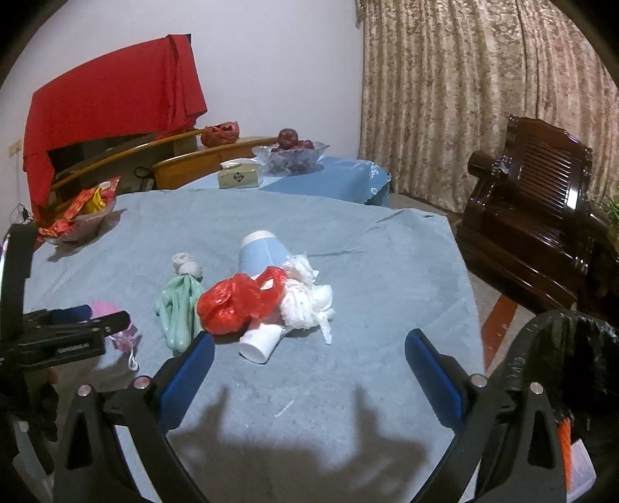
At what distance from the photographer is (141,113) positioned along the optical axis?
0.872m

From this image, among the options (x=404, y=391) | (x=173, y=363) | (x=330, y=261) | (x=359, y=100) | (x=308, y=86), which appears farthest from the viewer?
(x=359, y=100)

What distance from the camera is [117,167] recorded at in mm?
1079

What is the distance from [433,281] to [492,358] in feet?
2.423

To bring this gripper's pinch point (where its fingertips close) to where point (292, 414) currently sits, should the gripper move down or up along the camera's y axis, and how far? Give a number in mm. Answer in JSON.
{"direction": "down", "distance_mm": 73}

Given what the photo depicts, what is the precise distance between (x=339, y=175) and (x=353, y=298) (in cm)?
57.0

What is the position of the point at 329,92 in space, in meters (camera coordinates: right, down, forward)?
(0.188, -1.626, 1.828)

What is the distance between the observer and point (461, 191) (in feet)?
5.492

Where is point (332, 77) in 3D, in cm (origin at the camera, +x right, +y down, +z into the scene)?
(21.9, -177.9, 175.1)

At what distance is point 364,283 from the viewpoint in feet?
0.883

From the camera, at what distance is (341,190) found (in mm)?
587

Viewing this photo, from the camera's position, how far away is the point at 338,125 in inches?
81.60

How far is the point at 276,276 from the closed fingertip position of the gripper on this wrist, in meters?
0.071

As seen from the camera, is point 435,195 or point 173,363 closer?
point 173,363

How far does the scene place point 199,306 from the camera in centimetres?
19.0

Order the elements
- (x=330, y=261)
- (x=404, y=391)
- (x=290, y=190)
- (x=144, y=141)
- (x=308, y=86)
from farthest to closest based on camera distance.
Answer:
(x=308, y=86), (x=144, y=141), (x=290, y=190), (x=330, y=261), (x=404, y=391)

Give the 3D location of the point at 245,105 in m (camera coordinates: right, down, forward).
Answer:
(-0.493, -1.214, 1.480)

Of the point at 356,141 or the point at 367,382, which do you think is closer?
the point at 367,382

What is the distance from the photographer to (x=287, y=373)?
0.179 m

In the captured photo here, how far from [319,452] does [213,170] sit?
4.634 ft

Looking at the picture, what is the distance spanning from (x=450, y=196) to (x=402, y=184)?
509 millimetres

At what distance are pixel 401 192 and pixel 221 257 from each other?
7.284 feet

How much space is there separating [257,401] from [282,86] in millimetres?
2109

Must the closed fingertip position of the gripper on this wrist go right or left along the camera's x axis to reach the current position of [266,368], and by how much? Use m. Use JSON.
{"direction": "left", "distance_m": 0.037}

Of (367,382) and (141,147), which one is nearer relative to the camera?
(367,382)

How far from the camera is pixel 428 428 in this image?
0.121 metres

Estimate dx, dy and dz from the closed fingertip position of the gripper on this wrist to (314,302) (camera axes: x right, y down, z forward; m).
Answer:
(0.003, -0.003, 0.077)
